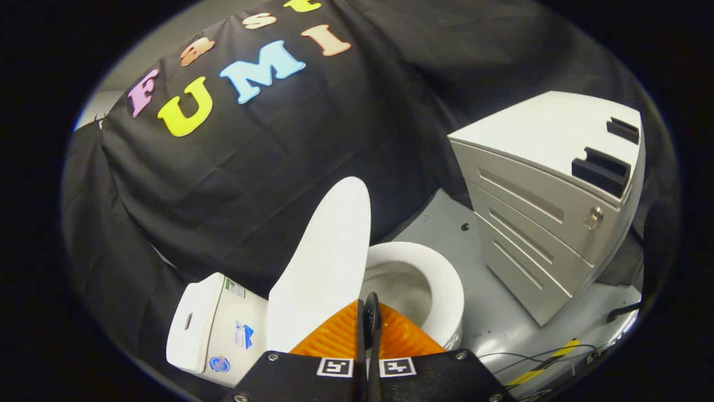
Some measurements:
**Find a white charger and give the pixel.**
I can't see the white charger here.

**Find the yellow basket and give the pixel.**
I can't find the yellow basket in this picture.

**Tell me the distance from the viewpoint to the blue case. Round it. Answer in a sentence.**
This image doesn't seem to have a blue case in it.

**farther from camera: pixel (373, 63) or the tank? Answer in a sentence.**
It's pixel (373, 63).

